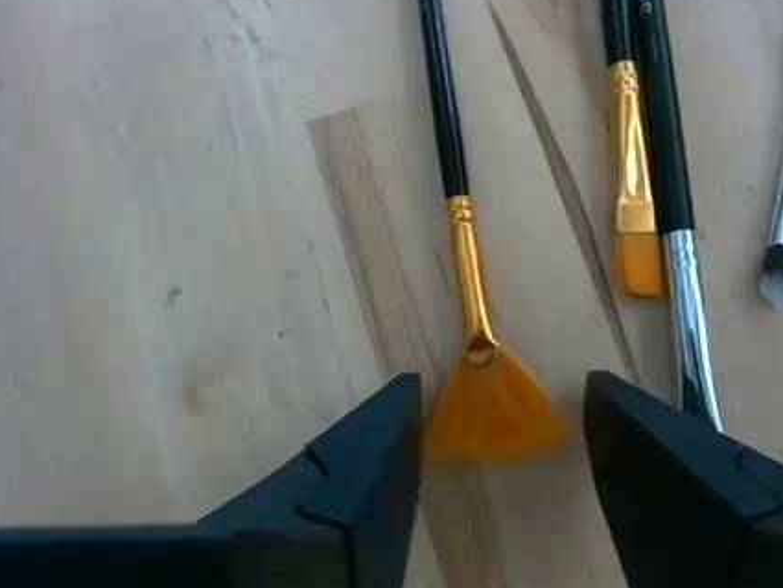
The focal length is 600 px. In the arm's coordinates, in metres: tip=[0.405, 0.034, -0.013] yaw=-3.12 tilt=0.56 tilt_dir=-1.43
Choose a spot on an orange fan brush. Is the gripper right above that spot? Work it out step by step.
Orange fan brush: pixel (467, 306)
Spot straight below the gripper: (518, 403)
Gap right in the image ≈ -0.009 m
Gap up in the image ≈ 0.017 m
Image right, in the arm's axes = (cos(yaw), sin(yaw)) = (cos(-3.12), sin(-3.12)) = (-1.000, -0.022)
Image up, in the arm's axes = (-sin(yaw), cos(yaw)) = (0.022, -1.000)
Move = gap right · image right + gap up · image up = -0.009 · (-1.000, -0.022) + 0.017 · (0.022, -1.000) = (0.009, -0.017) m
New position = tip + move = (0.405, 0.034) + (0.009, -0.017) = (0.414, 0.017) m
Distance to move = √(0.009² + (-0.017)²) = 0.019 m
Lined up (within 0.02 m)? 0.019 < 0.02, so yes
